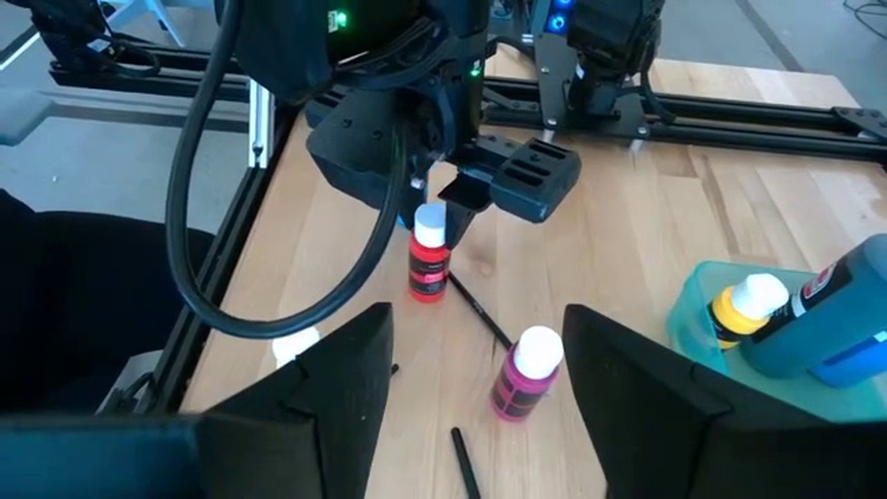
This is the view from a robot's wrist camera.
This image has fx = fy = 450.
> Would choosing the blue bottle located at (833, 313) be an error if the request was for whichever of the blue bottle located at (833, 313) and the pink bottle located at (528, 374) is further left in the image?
Yes
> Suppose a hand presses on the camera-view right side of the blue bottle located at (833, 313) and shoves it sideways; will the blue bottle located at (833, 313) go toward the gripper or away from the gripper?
Toward the gripper
